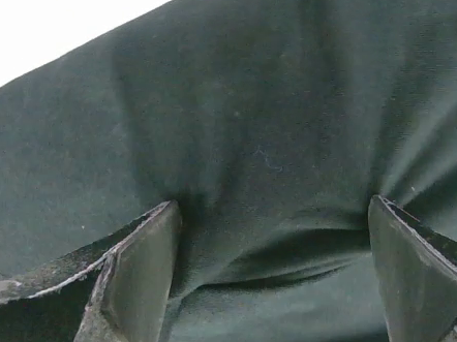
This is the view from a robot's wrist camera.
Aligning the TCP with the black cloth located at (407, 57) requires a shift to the right.
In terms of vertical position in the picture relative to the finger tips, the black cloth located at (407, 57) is further up.
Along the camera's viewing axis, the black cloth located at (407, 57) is 124 millimetres out.
